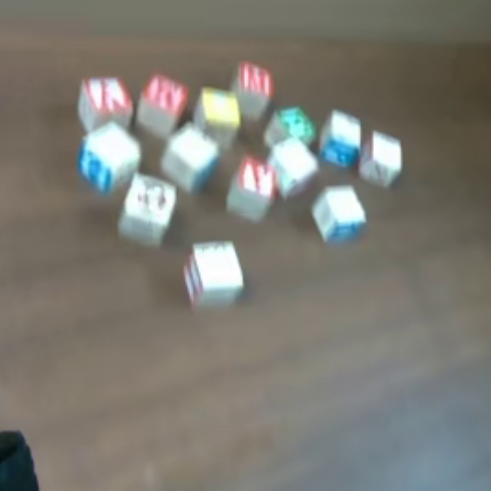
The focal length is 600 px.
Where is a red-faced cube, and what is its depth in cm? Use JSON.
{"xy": [107, 103], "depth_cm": 44.4}
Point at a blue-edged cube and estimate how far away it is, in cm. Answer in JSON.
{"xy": [111, 149], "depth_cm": 42.2}
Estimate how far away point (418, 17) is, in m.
0.722
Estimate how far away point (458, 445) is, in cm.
45.6
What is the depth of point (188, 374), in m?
0.392
